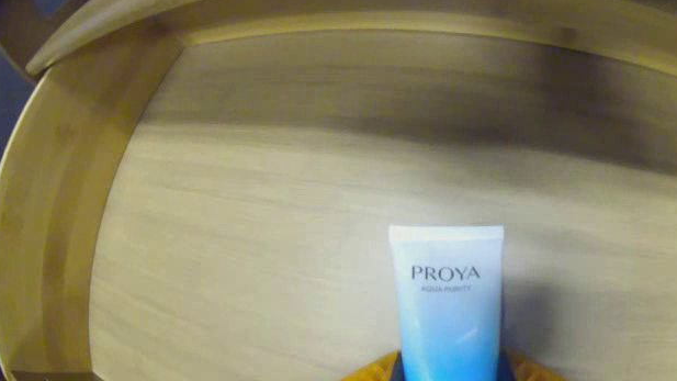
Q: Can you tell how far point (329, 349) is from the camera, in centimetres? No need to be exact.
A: 14 cm
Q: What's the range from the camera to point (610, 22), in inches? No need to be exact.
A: 5 in
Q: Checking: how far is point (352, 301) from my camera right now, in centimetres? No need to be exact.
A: 15 cm
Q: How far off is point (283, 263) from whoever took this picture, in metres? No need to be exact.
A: 0.16 m
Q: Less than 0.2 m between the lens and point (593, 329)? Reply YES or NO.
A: YES
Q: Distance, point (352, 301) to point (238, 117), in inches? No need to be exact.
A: 5 in
